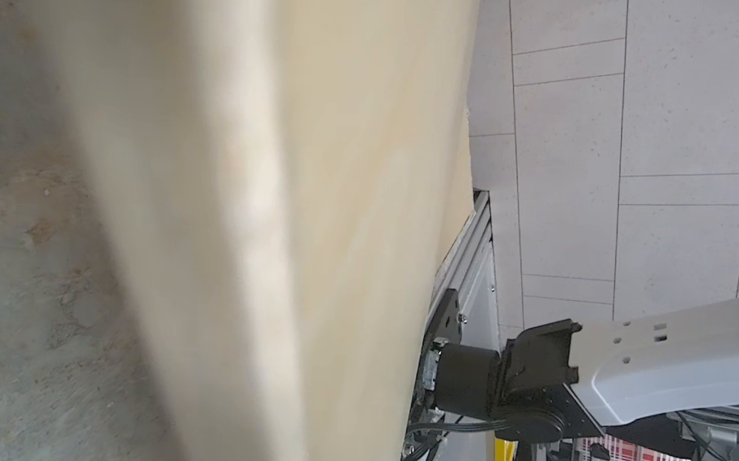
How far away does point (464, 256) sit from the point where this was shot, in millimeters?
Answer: 591 mm
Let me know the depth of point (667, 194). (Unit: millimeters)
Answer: 642 mm
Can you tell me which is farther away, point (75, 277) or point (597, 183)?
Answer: point (597, 183)
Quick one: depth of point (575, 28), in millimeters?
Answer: 584 mm
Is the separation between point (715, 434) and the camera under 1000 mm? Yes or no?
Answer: yes
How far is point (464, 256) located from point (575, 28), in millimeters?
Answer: 280 mm
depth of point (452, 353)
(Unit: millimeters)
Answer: 478 mm
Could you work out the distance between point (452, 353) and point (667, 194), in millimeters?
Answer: 366 mm
